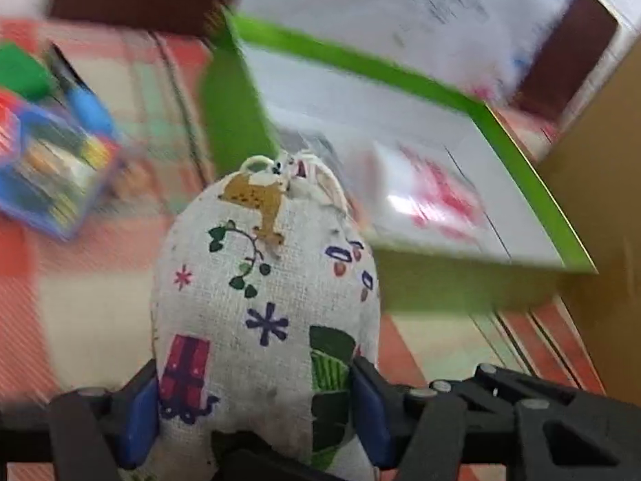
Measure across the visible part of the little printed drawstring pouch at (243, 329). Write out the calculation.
Real size ≈ 6.5 cm
Edges: (151, 325), (378, 337)
Size in pixels = sqrt((378 - 151)^2 + (337 - 325)^2) = 227 px
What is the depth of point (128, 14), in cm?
42.0
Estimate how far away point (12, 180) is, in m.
0.236
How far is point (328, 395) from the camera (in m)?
0.130
